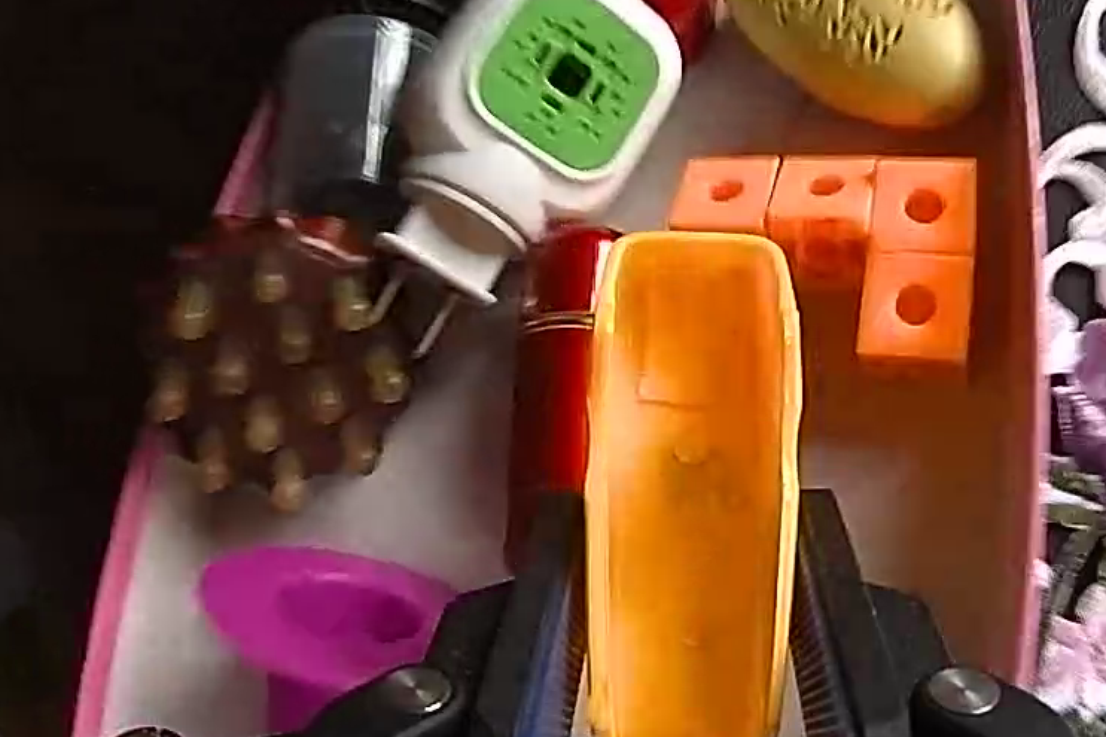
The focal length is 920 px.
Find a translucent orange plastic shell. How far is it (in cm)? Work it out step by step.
Location: (692, 498)
Edge pixels: (584, 503), (800, 503)
Apparent size = 800 - 584 = 216 px
Actual size ≈ 2.5 cm
Depth = focal length × actual size / apparent size = 920 × 2.5 / 216 = 10.6 cm
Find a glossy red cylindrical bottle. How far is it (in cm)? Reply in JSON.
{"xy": [558, 378], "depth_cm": 17.2}
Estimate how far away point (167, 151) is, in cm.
29.8
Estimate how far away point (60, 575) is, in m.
0.225
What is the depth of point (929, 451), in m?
0.166
